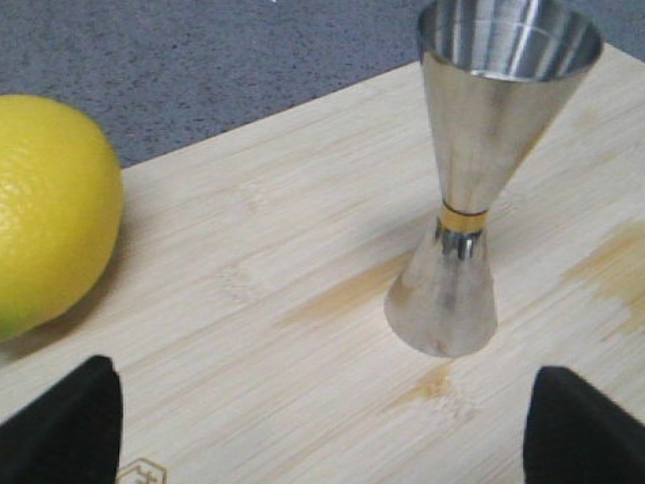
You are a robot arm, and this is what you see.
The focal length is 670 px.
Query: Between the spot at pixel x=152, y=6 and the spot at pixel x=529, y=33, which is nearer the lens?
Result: The spot at pixel x=529, y=33
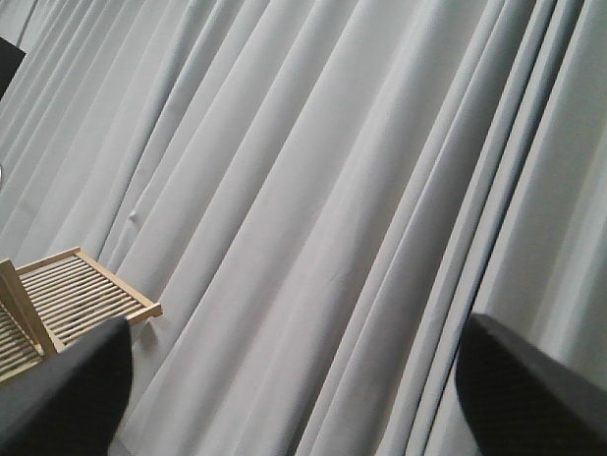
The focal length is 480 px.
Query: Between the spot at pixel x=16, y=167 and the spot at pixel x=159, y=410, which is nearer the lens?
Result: The spot at pixel x=159, y=410
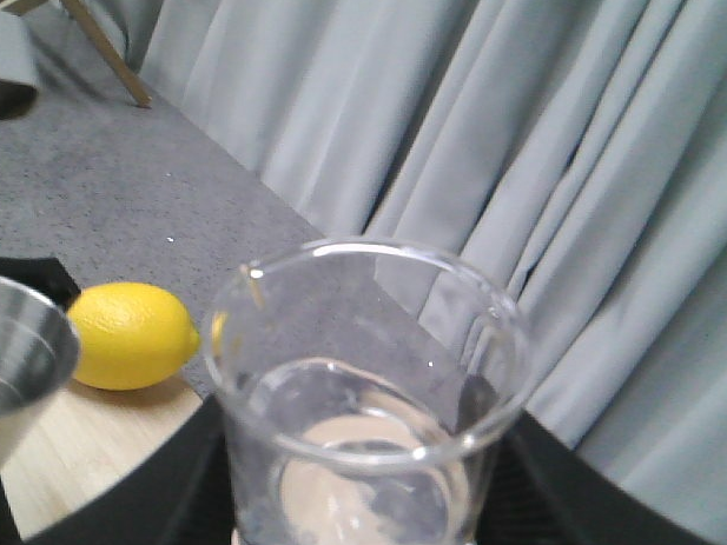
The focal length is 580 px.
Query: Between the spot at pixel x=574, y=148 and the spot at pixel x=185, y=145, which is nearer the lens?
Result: The spot at pixel x=574, y=148
